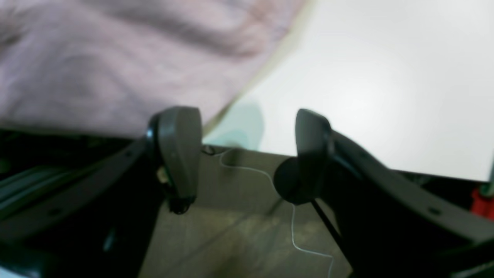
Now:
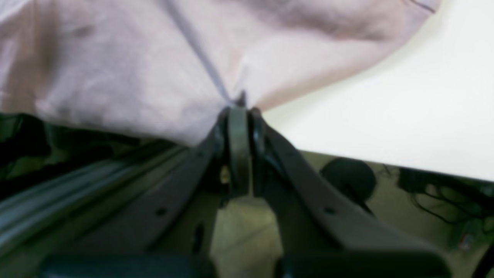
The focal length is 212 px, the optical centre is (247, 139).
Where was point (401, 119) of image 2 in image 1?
[274, 120]
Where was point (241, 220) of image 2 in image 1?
[203, 225]
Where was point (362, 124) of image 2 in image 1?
[247, 123]
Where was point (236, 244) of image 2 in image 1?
[198, 249]
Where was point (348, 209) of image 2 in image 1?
on the gripper
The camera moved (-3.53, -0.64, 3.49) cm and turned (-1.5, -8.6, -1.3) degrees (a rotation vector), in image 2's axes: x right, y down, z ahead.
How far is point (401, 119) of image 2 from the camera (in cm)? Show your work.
Match in image 1: (274, 120)
Lens distortion: small
Corrected for the turn = (274, 120) rotated by (1.5, 8.6, 1.3) degrees = (308, 115)
Parallax in x = 308 - 401 = -93 px
Pixels from centre = 308 - 247 = 61 px
Depth = (focal length * move right - pixels from centre * move ahead) / parallax = (212 * (-3.53) - 61 * 3.49) / (-93) = (-748.36 - 212.89) / (-93) = -961.25 / (-93) = 10.3 cm
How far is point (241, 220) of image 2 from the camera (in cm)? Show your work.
Match in image 1: (203, 225)
Lens distortion: small
Corrected for the turn = (203, 225) rotated by (1.5, 8.6, 1.3) degrees = (234, 216)
Parallax in x = 234 - 241 = -7 px, too small to triangulate
Estimated depth ~ 97.5 cm
